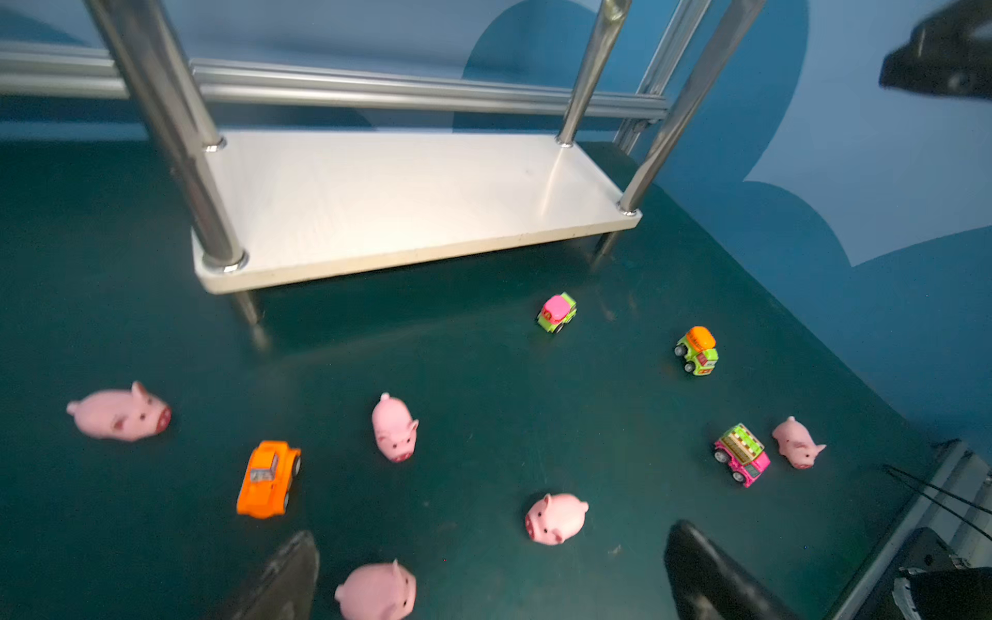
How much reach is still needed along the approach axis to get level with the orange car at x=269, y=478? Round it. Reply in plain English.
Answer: Only counting the approach direction, the orange car at x=269, y=478 is forward of the fingertip plane by 11cm.
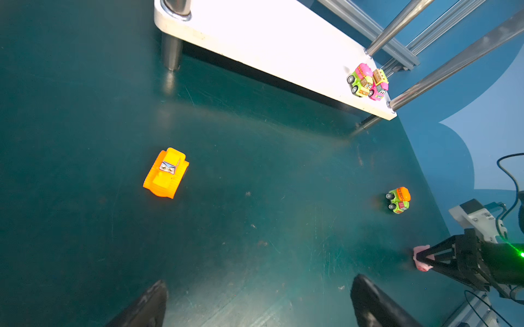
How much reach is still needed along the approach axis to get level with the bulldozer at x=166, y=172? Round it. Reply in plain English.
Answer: Only counting the approach direction, the bulldozer at x=166, y=172 is forward of the fingertip plane by 10cm.
